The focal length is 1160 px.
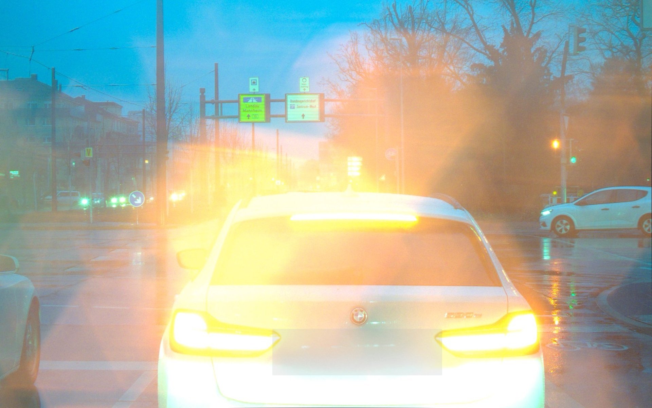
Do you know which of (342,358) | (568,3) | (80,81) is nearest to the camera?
(342,358)

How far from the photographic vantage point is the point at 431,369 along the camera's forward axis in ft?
15.9

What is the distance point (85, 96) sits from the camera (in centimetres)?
4849

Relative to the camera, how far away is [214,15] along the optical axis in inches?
2699

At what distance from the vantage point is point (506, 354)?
16.0ft

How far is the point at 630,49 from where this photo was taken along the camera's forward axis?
16537 mm

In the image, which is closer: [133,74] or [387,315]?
[387,315]

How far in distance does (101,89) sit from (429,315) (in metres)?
45.2

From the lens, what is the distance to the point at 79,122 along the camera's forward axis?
48.5 metres

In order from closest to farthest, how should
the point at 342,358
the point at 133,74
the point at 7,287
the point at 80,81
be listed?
the point at 342,358 → the point at 7,287 → the point at 133,74 → the point at 80,81

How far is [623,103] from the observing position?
1655cm

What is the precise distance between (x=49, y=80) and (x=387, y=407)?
45.3m

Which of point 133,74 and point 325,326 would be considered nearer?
point 325,326

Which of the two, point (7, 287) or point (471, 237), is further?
point (7, 287)

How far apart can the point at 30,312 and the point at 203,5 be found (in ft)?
202

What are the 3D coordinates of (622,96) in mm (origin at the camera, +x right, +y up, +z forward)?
(4249, 1466, 16565)

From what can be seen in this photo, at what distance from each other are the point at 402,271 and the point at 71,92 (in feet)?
148

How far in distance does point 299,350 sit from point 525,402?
97 cm

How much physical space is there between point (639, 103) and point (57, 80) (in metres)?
35.6

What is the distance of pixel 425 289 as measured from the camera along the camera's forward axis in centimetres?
491

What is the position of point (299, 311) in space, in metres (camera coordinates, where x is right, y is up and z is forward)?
(-0.10, -0.46, 4.85)

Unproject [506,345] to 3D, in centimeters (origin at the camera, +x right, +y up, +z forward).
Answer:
(77, -61, 490)

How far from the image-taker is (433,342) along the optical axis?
193 inches
